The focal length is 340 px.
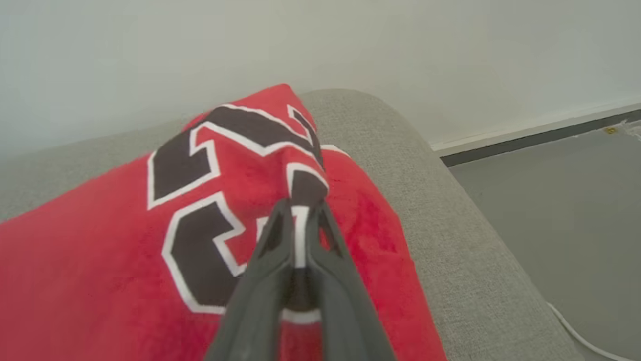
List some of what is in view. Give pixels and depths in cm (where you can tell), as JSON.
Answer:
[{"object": "pale wall", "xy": [312, 10], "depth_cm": 42.8}, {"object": "white cable", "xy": [618, 359]}, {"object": "garment", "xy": [81, 297]}, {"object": "grey floor", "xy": [627, 215]}]

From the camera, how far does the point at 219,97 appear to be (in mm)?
467

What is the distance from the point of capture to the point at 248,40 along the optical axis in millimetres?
432

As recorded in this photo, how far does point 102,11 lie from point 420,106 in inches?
17.62

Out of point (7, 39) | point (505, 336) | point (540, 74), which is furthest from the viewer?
point (540, 74)

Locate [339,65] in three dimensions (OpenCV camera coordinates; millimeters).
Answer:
(25, -160, 478)

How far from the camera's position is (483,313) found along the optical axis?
204mm

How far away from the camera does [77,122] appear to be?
1.457 feet

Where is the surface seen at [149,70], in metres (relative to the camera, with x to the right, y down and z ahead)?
(-0.217, -0.139, 0.427)

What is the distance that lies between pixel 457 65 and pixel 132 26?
0.44 m

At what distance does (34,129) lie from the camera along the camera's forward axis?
1.429ft

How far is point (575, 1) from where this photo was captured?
1.634 feet

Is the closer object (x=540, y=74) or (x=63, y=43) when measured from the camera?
(x=63, y=43)

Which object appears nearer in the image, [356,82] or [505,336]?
[505,336]

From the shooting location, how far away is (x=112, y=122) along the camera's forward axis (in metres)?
0.45

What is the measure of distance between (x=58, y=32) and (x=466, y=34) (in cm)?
52.0

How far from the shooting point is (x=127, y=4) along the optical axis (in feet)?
1.25

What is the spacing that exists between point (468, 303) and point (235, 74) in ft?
1.27
